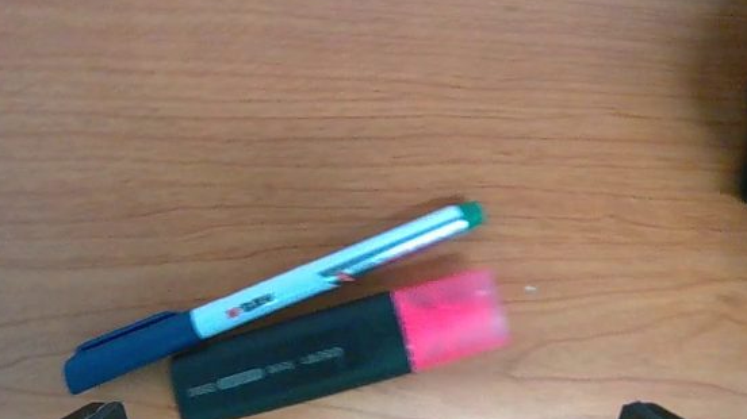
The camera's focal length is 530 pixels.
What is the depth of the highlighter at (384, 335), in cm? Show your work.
True size ≈ 10.2 cm
Endpoints: (173, 391), (499, 306)
Apparent size = √((499 - 173)² + (391 - 306)²) = 337 px
Depth = focal length · true size / apparent size = 530 · 10.2 / 337 = 16.0 cm
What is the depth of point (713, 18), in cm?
20.1
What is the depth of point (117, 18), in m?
0.181
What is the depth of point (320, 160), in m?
0.182
